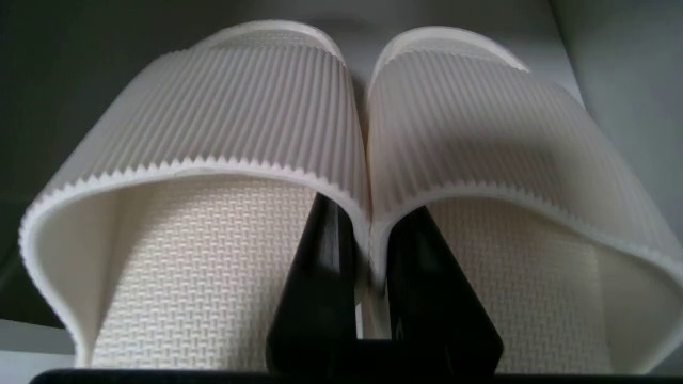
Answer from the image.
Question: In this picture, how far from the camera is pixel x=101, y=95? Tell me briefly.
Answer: Looking through the camera, pixel x=101, y=95 is about 0.212 m away.

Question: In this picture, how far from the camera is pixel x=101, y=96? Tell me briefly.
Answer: Looking through the camera, pixel x=101, y=96 is about 0.211 m away.

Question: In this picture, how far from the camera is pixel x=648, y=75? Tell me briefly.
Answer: Looking through the camera, pixel x=648, y=75 is about 0.156 m away.

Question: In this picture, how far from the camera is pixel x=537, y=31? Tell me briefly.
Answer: Looking through the camera, pixel x=537, y=31 is about 0.225 m away.

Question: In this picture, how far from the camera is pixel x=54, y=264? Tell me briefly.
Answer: Looking through the camera, pixel x=54, y=264 is about 0.106 m away.

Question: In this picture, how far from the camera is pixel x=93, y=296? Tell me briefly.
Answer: Looking through the camera, pixel x=93, y=296 is about 0.119 m away.

